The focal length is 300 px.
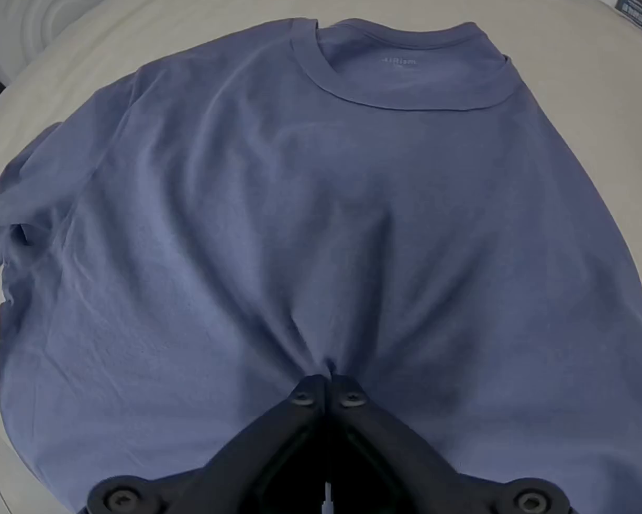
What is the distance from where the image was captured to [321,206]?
5.63 inches

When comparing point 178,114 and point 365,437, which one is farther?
point 178,114

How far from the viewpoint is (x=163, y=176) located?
15.5cm

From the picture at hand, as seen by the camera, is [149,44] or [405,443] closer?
[405,443]

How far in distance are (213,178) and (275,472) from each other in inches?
5.61

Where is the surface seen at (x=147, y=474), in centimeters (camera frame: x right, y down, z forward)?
(-9.7, 12.2, 11.8)

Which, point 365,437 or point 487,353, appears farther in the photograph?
point 487,353

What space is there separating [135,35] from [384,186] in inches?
15.35

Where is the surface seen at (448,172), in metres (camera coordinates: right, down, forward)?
(0.068, -0.045, 0.145)

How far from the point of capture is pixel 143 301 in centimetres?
14.0

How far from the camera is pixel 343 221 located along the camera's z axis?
140mm

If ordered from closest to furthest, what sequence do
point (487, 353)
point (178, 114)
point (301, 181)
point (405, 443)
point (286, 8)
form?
point (405, 443)
point (487, 353)
point (301, 181)
point (178, 114)
point (286, 8)

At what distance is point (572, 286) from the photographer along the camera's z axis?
12.2cm

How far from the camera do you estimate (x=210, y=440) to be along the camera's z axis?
0.122 metres

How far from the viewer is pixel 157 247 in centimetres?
14.6

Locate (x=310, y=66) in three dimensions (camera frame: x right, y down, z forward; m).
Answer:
(-0.008, -0.127, 0.173)

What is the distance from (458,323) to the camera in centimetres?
12.5

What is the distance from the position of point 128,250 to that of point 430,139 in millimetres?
183

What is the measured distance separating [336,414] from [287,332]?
55 millimetres

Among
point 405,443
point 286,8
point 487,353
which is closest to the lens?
point 405,443

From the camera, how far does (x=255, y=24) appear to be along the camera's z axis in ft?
0.743

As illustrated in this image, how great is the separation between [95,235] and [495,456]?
25.1 cm

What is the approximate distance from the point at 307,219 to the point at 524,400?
14.1 centimetres
